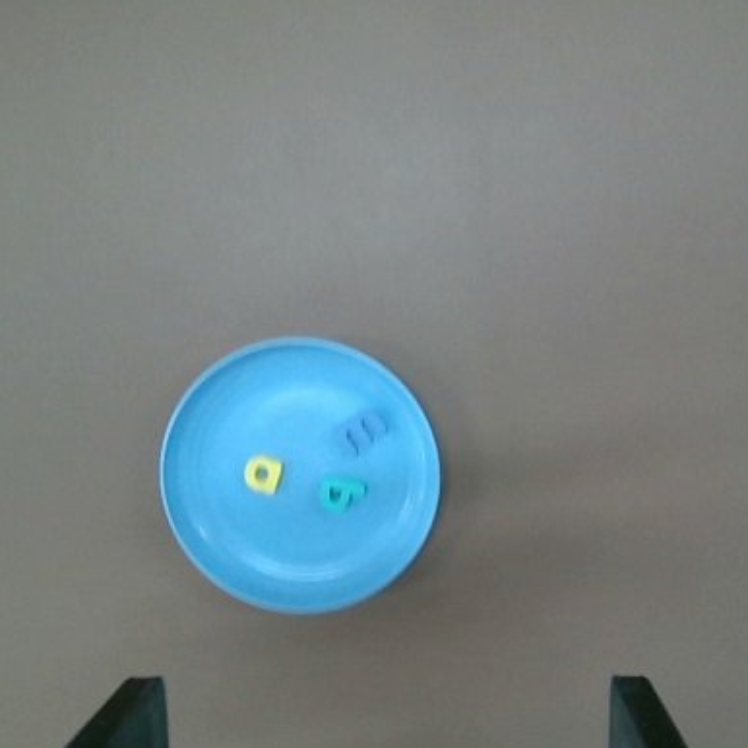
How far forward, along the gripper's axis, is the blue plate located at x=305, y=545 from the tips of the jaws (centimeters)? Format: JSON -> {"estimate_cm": 39.0}
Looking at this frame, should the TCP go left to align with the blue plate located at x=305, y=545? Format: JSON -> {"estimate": true}
